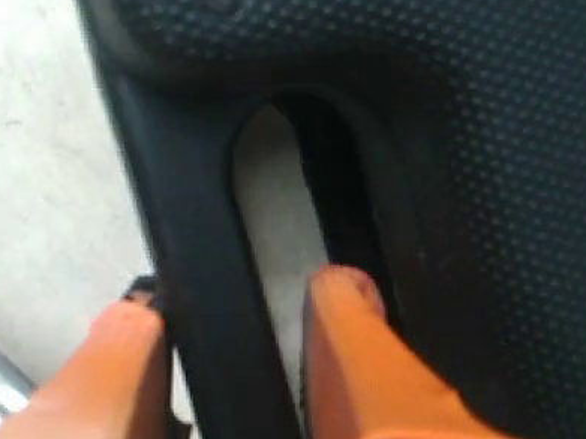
**Question:** Which has the larger depth value, the surface at (87, 129) or the surface at (159, 250)?
**Answer:** The surface at (87, 129).

**Question:** Give the depth of the handle at (204, 238) relative to the camera. I need it in cm.
**Answer:** 9.6 centimeters.

**Question:** What's the camera's distance to the surface at (567, 339), in cm?
**Answer:** 10.2 centimeters.

**Question:** Is the surface at (453, 381) further away from the camera than the surface at (42, 92)? True or false?
**Answer:** False.

**Question:** How far is the surface at (477, 8) from me, looking through this camera, in cm?
**Answer:** 9.3 centimeters.

**Question:** Depth of the surface at (363, 357) from the viewer, in cm?
**Answer:** 9.3 centimeters.

**Question:** Taking depth into account, what's the distance between the surface at (159, 250) and the surface at (87, 129), in cm?
**Answer:** 9.8 centimeters.

